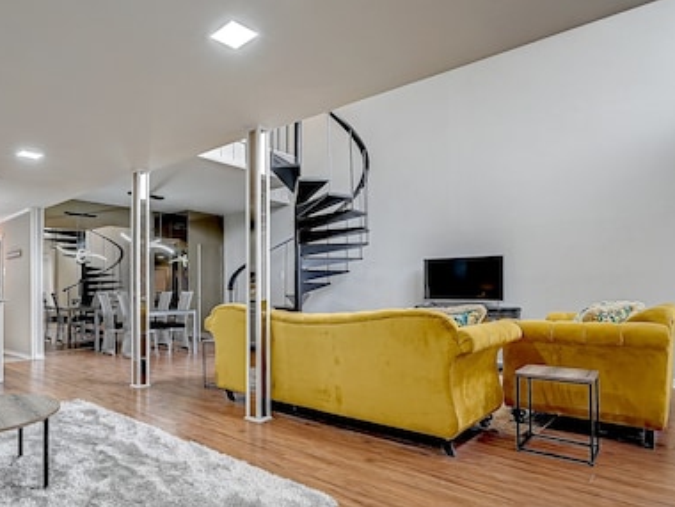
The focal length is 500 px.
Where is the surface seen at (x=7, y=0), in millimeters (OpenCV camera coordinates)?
(-1476, -1135, 1991)

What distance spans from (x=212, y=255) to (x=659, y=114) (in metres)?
7.30

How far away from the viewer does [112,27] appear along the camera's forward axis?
2.32m

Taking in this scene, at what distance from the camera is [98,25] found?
2288 mm

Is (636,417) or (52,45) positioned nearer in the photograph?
(52,45)

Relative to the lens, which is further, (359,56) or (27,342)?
(27,342)

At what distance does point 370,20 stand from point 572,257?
4.53 meters

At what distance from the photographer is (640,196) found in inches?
229

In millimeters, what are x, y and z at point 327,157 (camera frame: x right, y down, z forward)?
(-212, -1541, 8095)

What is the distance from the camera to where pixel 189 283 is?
9.79m

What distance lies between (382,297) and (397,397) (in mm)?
4086

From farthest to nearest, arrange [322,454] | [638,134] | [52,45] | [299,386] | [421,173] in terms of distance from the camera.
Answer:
[421,173] → [638,134] → [299,386] → [322,454] → [52,45]

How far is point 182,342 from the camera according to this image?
339 inches

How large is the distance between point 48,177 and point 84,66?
3284 millimetres

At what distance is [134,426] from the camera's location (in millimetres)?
3429

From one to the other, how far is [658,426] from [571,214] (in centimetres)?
303

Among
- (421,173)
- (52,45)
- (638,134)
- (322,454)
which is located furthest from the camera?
(421,173)

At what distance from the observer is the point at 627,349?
367cm

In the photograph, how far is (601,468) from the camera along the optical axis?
3167mm

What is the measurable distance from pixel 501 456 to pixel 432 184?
4405mm

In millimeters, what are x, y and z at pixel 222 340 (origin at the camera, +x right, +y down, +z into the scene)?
(-1044, 778, 4398)

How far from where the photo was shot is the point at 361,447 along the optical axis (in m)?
3.31

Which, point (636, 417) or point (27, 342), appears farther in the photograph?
point (27, 342)
